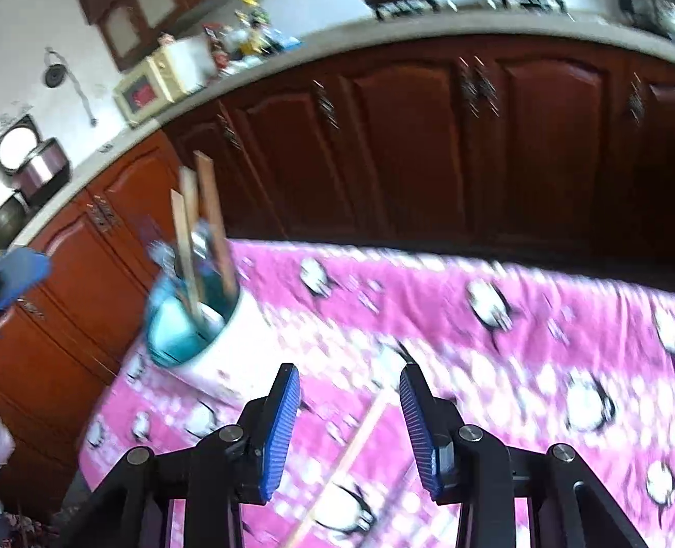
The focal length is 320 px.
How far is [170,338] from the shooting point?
30.1 cm

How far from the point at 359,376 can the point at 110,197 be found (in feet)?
3.899

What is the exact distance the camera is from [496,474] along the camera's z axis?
57 millimetres

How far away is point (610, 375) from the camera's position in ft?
0.629

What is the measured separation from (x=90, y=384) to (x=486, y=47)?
1683 mm

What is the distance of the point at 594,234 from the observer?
2.397ft

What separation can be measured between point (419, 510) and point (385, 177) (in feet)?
2.972

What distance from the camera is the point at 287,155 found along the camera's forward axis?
3.380 ft

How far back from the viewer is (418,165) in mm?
875

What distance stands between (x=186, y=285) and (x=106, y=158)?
105.1 centimetres

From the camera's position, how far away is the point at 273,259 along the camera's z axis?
40.7 centimetres

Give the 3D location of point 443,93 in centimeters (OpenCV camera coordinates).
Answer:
(26.3, -46.0, 68.1)

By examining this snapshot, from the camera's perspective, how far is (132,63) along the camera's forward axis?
1.248 m

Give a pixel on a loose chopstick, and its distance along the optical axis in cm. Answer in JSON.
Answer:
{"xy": [336, 473], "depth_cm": 24.0}

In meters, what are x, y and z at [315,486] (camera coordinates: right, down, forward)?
(-0.021, 0.187, 0.236)

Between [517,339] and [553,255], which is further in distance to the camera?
[553,255]

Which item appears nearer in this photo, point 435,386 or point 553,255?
point 435,386

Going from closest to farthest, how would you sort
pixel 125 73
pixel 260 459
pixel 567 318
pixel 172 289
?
pixel 260 459, pixel 567 318, pixel 172 289, pixel 125 73
